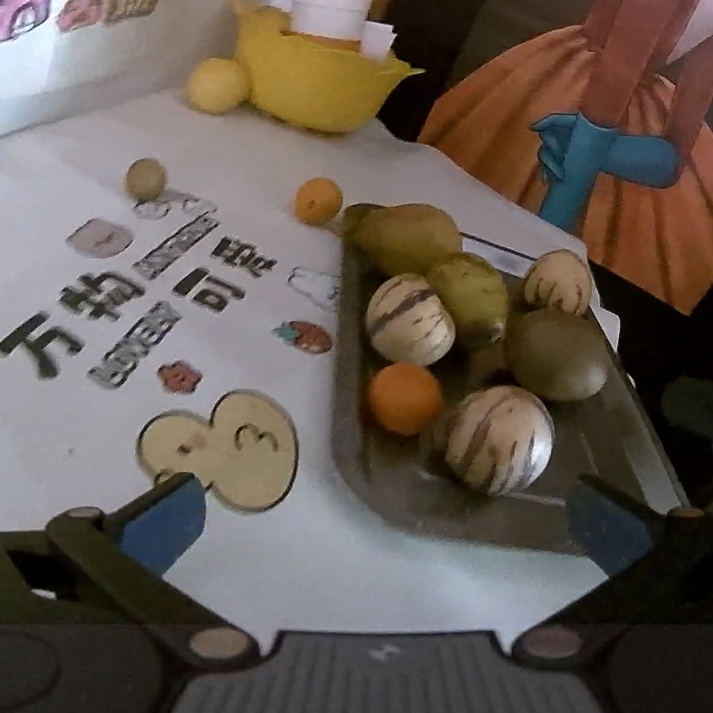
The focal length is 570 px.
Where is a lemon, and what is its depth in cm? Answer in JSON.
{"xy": [218, 86], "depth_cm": 49.0}
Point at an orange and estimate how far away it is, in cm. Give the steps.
Location: (405, 397)
Edges: (367, 387), (440, 412)
Size in the image = √((440 − 367)² + (412 − 387)²) = 77 px
Physical size ≈ 3.5 cm
Depth = focal length × physical size ÷ size in the image = 570 × 3.5 ÷ 77 = 25.9 cm
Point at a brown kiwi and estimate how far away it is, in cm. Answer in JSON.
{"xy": [556, 355], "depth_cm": 31.5}
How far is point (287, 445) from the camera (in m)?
0.231
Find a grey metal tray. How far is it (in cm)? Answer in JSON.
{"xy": [358, 469], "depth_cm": 22.0}
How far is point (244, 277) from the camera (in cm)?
31.6
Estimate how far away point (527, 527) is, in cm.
23.8
